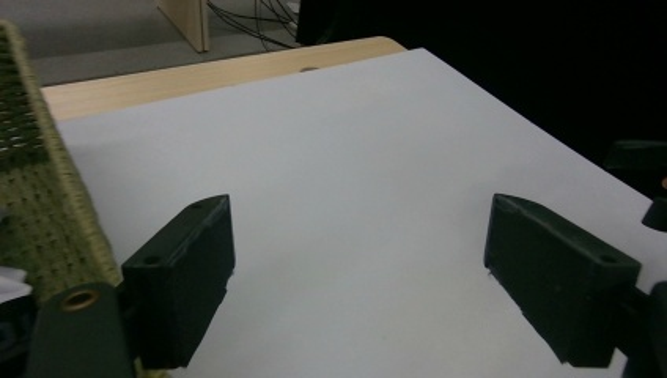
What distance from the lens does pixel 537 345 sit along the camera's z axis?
0.293 meters

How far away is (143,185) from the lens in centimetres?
32.1

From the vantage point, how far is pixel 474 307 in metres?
0.306

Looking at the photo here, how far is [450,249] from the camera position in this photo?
34.5 cm

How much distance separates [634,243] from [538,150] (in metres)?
0.166

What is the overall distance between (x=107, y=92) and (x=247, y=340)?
37.5 centimetres

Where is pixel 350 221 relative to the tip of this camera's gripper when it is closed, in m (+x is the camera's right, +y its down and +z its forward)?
(0.008, 0.026, 0.230)

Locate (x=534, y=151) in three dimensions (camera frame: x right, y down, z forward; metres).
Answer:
(0.298, -0.054, 0.499)

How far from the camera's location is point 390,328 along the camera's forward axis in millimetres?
277

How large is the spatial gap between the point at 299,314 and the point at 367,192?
0.509ft

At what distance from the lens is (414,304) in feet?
0.971

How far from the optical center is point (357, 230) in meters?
0.336

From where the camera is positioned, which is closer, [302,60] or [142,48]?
[302,60]

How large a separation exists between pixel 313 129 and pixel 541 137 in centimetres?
36.7

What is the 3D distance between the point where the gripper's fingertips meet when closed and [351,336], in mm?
188

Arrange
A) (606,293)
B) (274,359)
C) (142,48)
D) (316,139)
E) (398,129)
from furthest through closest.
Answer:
(142,48)
(398,129)
(316,139)
(274,359)
(606,293)

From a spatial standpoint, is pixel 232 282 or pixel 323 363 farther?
pixel 232 282

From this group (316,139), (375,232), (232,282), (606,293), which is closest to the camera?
(606,293)

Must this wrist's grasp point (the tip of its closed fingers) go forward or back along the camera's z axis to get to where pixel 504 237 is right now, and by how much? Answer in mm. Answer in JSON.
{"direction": "back", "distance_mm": 22}

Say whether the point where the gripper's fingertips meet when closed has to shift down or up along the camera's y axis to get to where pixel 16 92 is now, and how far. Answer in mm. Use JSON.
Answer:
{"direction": "up", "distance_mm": 86}

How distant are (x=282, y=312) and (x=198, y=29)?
1.737 metres

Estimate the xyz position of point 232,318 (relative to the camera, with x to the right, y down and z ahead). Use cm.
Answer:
(-7.5, 9.9, 25.7)

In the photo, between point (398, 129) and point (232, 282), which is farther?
point (398, 129)

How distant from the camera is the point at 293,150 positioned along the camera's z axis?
1.298 ft

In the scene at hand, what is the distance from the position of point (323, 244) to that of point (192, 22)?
173.9 cm

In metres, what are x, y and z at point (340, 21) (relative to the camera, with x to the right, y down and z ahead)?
(0.039, -0.731, 1.485)

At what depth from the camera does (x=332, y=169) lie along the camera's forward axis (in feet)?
1.271
